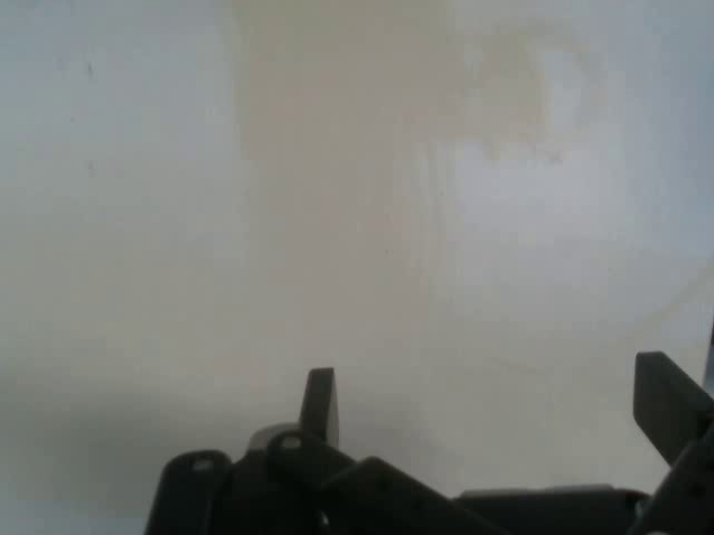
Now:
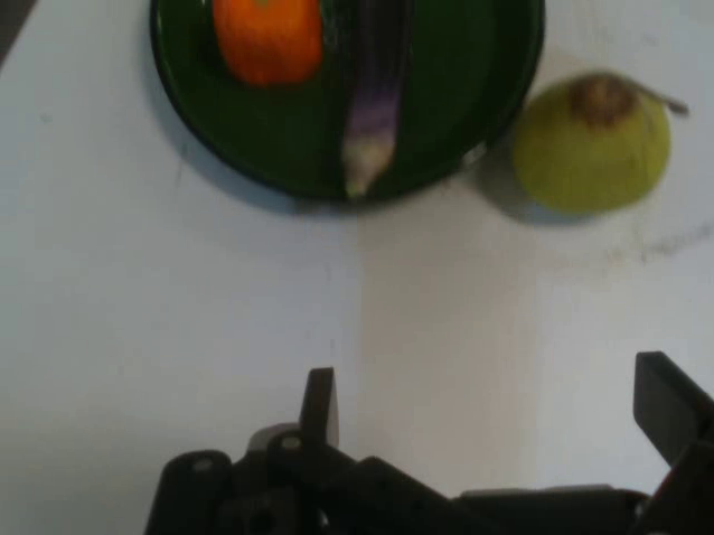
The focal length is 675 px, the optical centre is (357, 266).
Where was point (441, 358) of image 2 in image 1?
[212, 60]
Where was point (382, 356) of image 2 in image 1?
[149, 68]
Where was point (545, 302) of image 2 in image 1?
out of view
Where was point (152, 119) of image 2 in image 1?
out of view
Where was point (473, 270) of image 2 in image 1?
out of view
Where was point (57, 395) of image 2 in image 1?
out of view
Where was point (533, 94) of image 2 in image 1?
out of view
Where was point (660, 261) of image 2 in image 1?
out of view
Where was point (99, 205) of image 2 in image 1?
out of view
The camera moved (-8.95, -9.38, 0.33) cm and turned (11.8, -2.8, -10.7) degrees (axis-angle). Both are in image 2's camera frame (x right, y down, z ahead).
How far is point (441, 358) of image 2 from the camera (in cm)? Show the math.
In image 1: (212, 60)
Lens distortion: small
Without the rotation = (212, 60) rotated by (-11.8, 2.8, 10.7) degrees = (278, 186)
Shift in y = 186 - 358 = -172 px
Pixels from centre = 186 - 266 = -80 px
Depth = (focal length * move down - pixels from centre * move ahead) / shift = (675 * (-9.38) - (-80) * 0.33) / (-172) = (-6331.5 - (-26.4)) / (-172) = -6305.1 / (-172) = 36.7 cm
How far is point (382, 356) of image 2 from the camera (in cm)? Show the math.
In image 1: (149, 68)
Lens distortion: small
Without the rotation = (149, 68) rotated by (-11.8, 2.8, 10.7) degrees = (218, 183)
Shift in y = 183 - 356 = -173 px
Pixels from centre = 183 - 266 = -83 px
Depth = (focal length * move down - pixels from centre * move ahead) / shift = (675 * (-9.38) - (-83) * 0.33) / (-173) = (-6331.5 - (-27.39)) / (-173) = -6304.11 / (-173) = 36.4 cm
